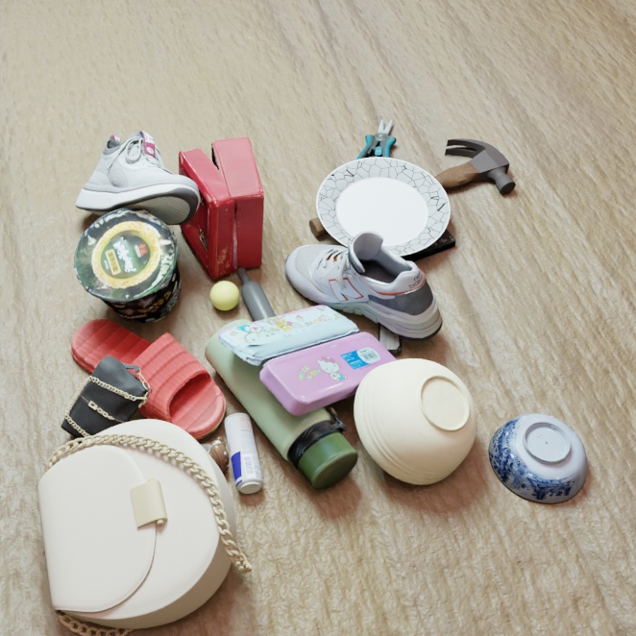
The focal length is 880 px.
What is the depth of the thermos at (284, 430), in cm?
106.8
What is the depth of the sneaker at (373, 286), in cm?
115.1
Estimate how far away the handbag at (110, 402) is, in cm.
106.8
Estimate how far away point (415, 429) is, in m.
0.981
